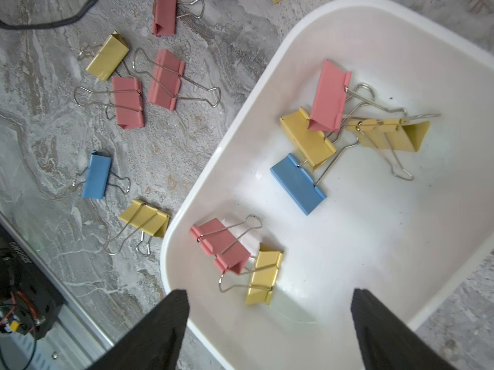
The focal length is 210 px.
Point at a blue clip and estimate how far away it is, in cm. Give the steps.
Position in the image: (292, 176)
Edges: (280, 161), (317, 205)
Apparent size = sqrt((317 - 280)^2 + (205 - 161)^2) = 57 px
Actual size ≈ 5.0 cm
Depth = focal length * actual size / apparent size = 210 * 5.0 / 57 = 18.4 cm
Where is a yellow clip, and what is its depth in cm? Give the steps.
Position in the image: (315, 147)
Edges: (288, 114), (325, 161)
Apparent size = sqrt((325 - 288)^2 + (161 - 114)^2) = 60 px
Actual size ≈ 4.9 cm
Depth = focal length * actual size / apparent size = 210 * 4.9 / 60 = 17.1 cm
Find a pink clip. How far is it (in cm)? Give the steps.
Position in the image: (327, 107)
Edges: (323, 130), (337, 67)
Apparent size = sqrt((337 - 323)^2 + (130 - 67)^2) = 65 px
Actual size ≈ 5.0 cm
Depth = focal length * actual size / apparent size = 210 * 5.0 / 65 = 16.2 cm
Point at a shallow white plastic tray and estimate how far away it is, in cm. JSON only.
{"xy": [397, 238], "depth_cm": 17.8}
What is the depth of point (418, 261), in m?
0.146
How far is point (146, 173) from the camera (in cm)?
24.4
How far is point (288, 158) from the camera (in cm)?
19.2
